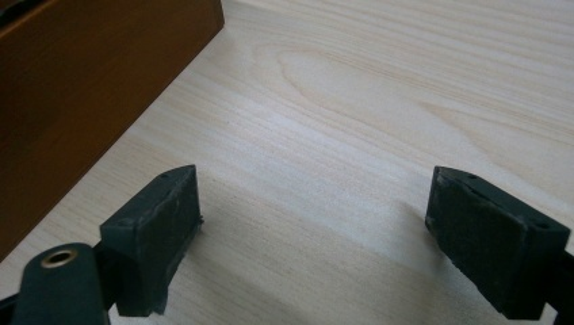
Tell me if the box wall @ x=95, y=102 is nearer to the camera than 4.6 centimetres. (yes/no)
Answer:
No
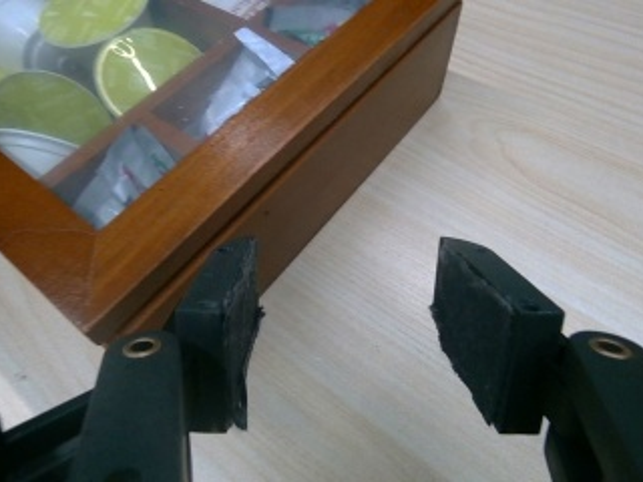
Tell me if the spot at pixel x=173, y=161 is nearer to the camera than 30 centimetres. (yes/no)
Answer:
Yes
